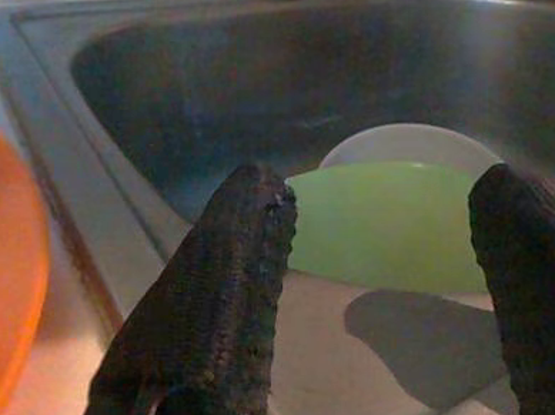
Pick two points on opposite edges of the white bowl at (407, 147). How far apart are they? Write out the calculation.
Physical size ≈ 12.6 cm
Endpoints: (340, 143), (491, 152)
Size in pixels = √((491 - 340)² + (152 - 143)²) = 151 px
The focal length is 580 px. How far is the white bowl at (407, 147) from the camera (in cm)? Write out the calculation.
Distance from the camera = focal length · physical size / size in pixels = 580 · 12.6 / 151 = 48.4 cm
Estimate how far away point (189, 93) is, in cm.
46.2
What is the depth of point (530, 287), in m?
0.08
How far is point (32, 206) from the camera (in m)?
0.18
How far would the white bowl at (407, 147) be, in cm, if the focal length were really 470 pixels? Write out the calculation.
Distance from the camera = focal length · physical size / size in pixels = 470 · 12.6 / 151 = 39.2 cm
